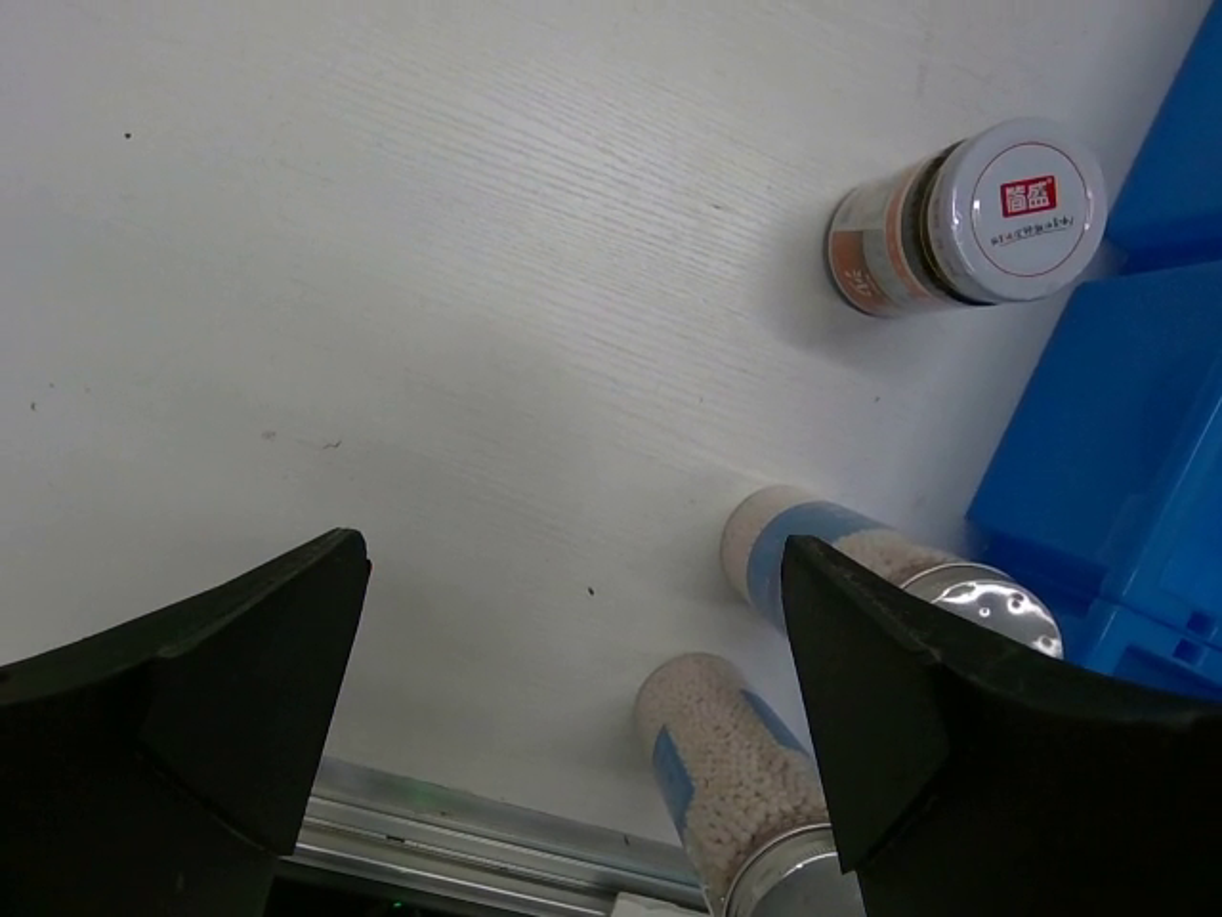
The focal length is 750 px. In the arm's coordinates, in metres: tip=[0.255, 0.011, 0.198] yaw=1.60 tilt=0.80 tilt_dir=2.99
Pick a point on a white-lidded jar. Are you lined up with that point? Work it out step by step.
White-lidded jar: pixel (974, 216)
Where the gripper would land if lowered vertically: (513, 462)
Offset right in the picture: about 0.149 m
Offset up in the picture: about 0.090 m
Picture right, in the arm's axes = (cos(yaw), sin(yaw)) = (cos(1.60), sin(1.60)) = (-0.029, 1.000)
Picture up, in the arm's axes = (-sin(yaw), cos(yaw)) = (-1.000, -0.029)
Move = offset right * picture right + offset up * picture up = 0.149 * (-0.029, 1.000) + 0.090 * (-1.000, -0.029) = (-0.094, 0.146) m
Target = tip + move = (0.255, 0.011) + (-0.094, 0.146) = (0.161, 0.157) m
Distance to move = sqrt((-0.094)^2 + 0.146^2) = 0.174 m
Lined up (within 0.02 m)? 0.174 >= 0.02, so no
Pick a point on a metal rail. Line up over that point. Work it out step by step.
Metal rail: pixel (478, 841)
Where the gripper would land if lowered vertically: (513, 462)
Offset right in the picture: about -0.018 m
Offset up in the picture: about -0.184 m
Picture right, in the arm's axes = (cos(yaw), sin(yaw)) = (cos(1.60), sin(1.60)) = (-0.029, 1.000)
Picture up, in the arm's axes = (-sin(yaw), cos(yaw)) = (-1.000, -0.029)
Move = offset right * picture right + offset up * picture up = -0.018 * (-0.029, 1.000) + (-0.184) * (-1.000, -0.029) = (0.185, -0.013) m
Target = tip + move = (0.255, 0.011) + (0.185, -0.013) = (0.440, -0.002) m
Distance to move = sqrt(0.185^2 + (-0.013)^2) = 0.185 m
Already lined up (within 0.02 m)? 0.185 >= 0.02, so no
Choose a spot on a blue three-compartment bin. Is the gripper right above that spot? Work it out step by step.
Blue three-compartment bin: pixel (1146, 440)
Where the gripper would land if lowered vertically: (513, 462)
Offset right in the picture: about 0.231 m
Offset up in the picture: about 0.013 m
Picture right, in the arm's axes = (cos(yaw), sin(yaw)) = (cos(1.60), sin(1.60)) = (-0.029, 1.000)
Picture up, in the arm's axes = (-sin(yaw), cos(yaw)) = (-1.000, -0.029)
Move = offset right * picture right + offset up * picture up = 0.231 * (-0.029, 1.000) + 0.013 * (-1.000, -0.029) = (-0.020, 0.231) m
Target = tip + move = (0.255, 0.011) + (-0.020, 0.231) = (0.235, 0.242) m
Distance to move = sqrt((-0.020)^2 + 0.231^2) = 0.232 m
Lined up (within 0.02 m)? 0.232 >= 0.02, so no
